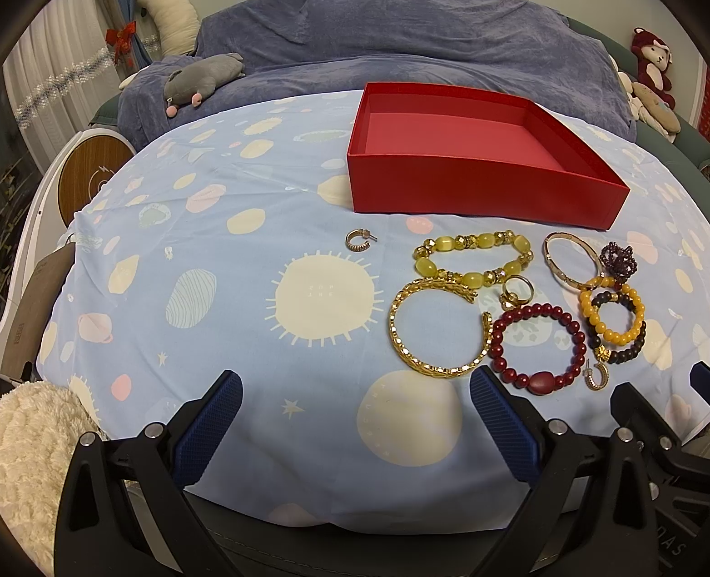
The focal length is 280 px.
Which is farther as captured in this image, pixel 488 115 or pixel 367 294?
pixel 488 115

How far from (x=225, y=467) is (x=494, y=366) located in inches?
5.72

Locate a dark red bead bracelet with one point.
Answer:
[538, 350]

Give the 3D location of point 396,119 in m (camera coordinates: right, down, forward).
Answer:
(0.055, -0.223, 0.318)

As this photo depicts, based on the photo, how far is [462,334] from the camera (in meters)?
0.141

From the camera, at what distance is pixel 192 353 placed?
0.146 meters

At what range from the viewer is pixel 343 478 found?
10.4 cm

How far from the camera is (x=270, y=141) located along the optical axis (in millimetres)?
313

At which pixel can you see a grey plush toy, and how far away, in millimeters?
(201,79), 750 millimeters

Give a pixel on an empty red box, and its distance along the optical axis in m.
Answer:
(481,184), 0.169 m

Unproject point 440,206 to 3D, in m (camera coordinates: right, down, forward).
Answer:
(0.062, -0.059, 0.191)

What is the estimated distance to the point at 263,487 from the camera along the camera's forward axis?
101mm

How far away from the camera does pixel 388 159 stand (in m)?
0.164

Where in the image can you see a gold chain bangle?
(438, 329)

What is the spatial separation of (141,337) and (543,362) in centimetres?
25.7

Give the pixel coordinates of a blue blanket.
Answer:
(399,43)

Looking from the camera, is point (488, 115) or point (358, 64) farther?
point (358, 64)

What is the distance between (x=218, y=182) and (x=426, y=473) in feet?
1.020

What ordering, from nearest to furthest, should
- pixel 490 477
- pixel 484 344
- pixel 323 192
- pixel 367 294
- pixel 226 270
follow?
pixel 490 477, pixel 484 344, pixel 367 294, pixel 226 270, pixel 323 192

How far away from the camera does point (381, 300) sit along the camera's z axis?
15.9 cm

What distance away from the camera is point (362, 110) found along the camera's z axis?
9.76 inches

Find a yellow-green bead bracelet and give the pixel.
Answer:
[474, 261]

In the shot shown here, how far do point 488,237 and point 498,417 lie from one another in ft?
0.425
